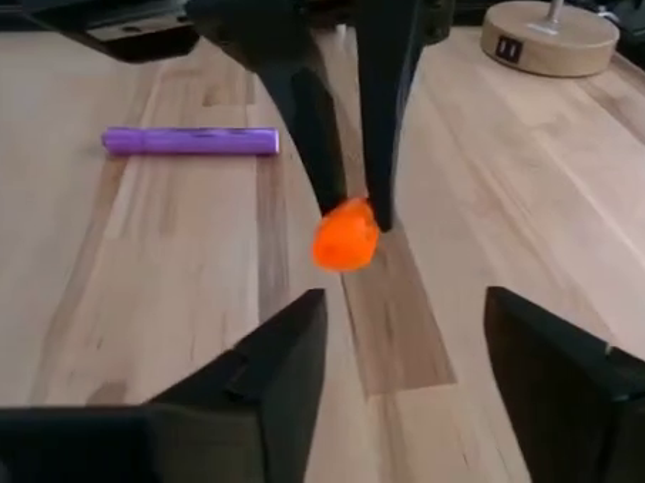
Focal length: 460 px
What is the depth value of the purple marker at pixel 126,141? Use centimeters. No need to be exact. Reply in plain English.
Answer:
Roughly 32cm from the viewpoint.
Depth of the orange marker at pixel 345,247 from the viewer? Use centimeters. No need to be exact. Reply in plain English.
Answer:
I'd estimate 11cm.
